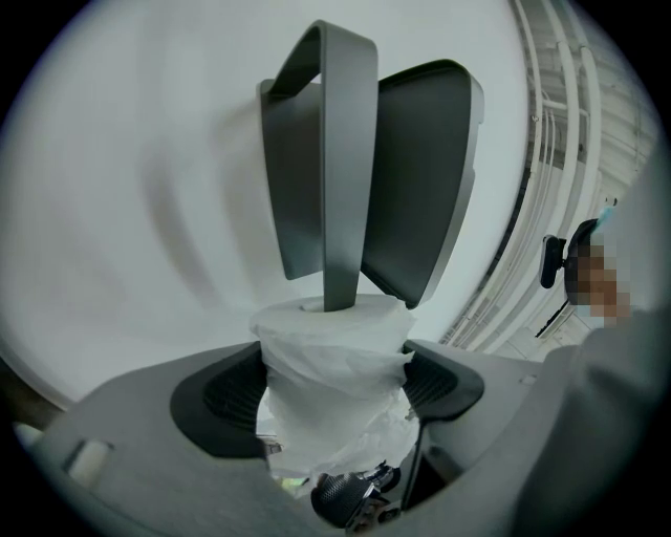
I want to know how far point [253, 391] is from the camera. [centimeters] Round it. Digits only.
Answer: 8
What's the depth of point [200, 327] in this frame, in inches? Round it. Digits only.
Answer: 6
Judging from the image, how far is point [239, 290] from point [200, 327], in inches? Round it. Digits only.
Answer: 3
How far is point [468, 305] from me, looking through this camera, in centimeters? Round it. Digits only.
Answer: 137
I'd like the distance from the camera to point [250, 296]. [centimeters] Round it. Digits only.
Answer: 18
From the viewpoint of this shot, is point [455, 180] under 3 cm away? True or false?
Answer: false
